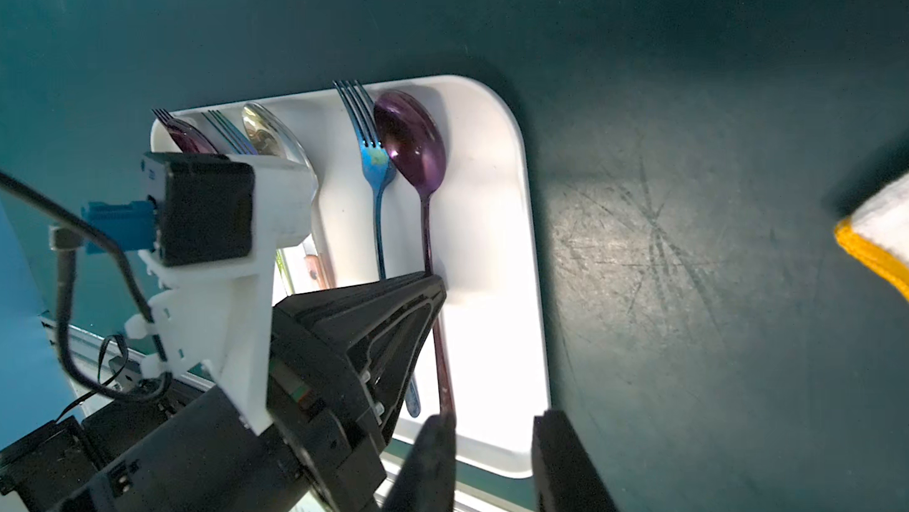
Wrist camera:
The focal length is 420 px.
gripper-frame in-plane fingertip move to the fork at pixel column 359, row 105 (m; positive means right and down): -0.072, -0.036
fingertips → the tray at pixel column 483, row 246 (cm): 13.4
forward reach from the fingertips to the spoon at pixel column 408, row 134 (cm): 13.8
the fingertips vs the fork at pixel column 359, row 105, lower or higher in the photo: lower
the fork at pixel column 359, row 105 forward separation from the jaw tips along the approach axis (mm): 160
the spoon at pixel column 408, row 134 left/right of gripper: left
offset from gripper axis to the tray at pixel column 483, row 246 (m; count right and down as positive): -0.006, 0.027
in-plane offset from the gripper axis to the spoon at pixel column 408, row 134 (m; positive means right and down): -0.043, -0.028
